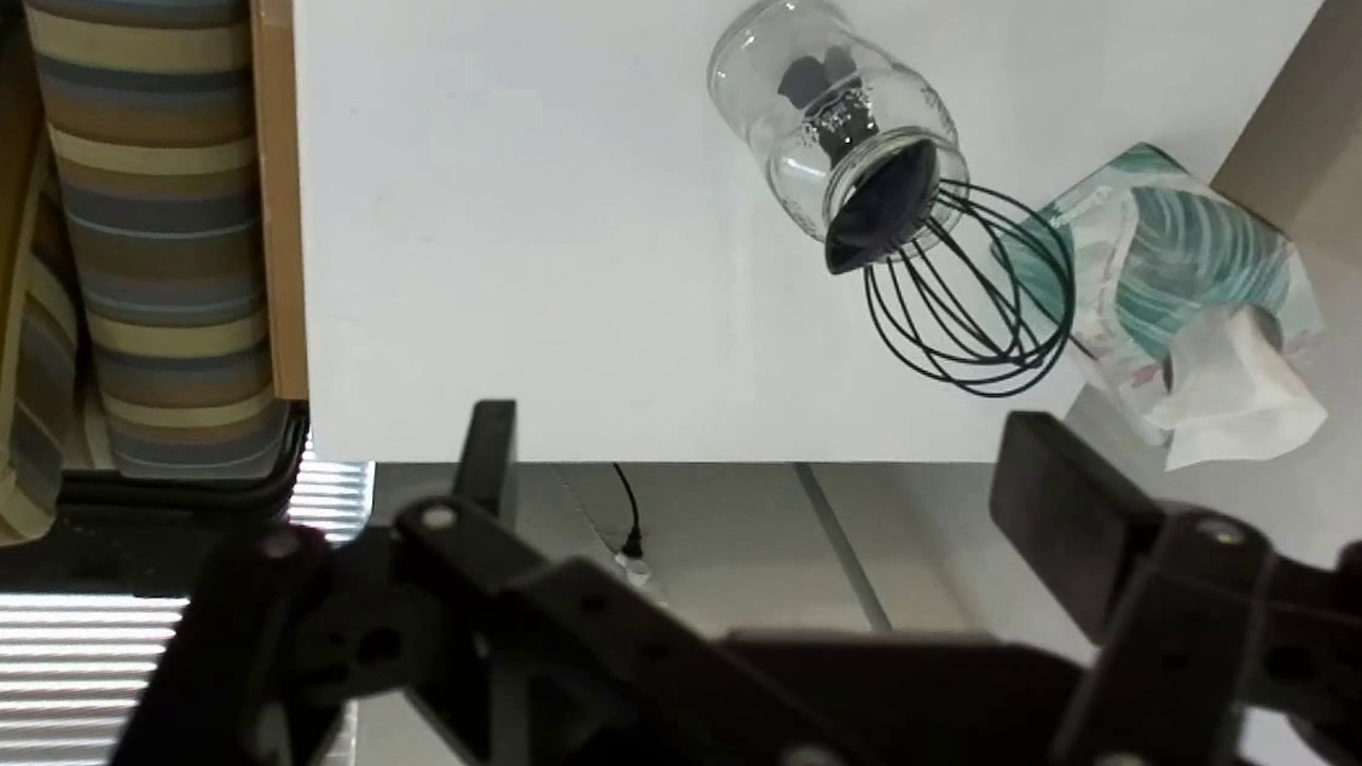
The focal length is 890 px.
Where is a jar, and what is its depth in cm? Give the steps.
Location: (839, 117)
Opposite edges: (765, 177), (918, 75)
Apparent size = √((918 - 765)² + (177 - 75)²) = 184 px
Physical size ≈ 7.9 cm
Depth = focal length · physical size / apparent size = 890 · 7.9 / 184 = 38.2 cm
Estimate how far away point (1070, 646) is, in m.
1.017
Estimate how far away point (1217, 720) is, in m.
0.075
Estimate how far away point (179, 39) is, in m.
0.518
